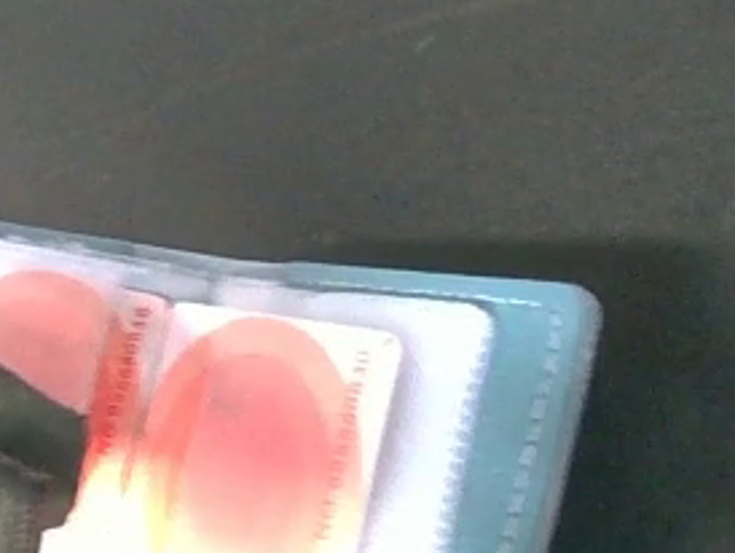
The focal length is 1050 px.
1. The point at [352, 366] is how far from the camera? A rough figure will do. Tell me briefly.
Maybe 154mm.
2. Which sits further from the lens, the point at [22, 291] or the point at [398, 481]? Answer in a sentence.
I think the point at [22, 291].
3. Give the depth of the point at [148, 538] relative to the camera. A rough figure will do. Tell me briefly.
Approximately 166mm.
4. Taking 100mm as the threshold, is the point at [604, 65] beyond it from the camera?
yes
5. How far back from the lens is the point at [280, 135]? A rough figure will do. Tell me briefly.
Depth: 194mm.
6. Guess how far the point at [95, 436] is from the lens. A rough figure will do. Answer in a sentence.
It's 178mm away.
7. Checking: how far is the point at [22, 291] from the point at [95, 436]? A rough figure will do. Tell me briefly.
Roughly 37mm in a straight line.
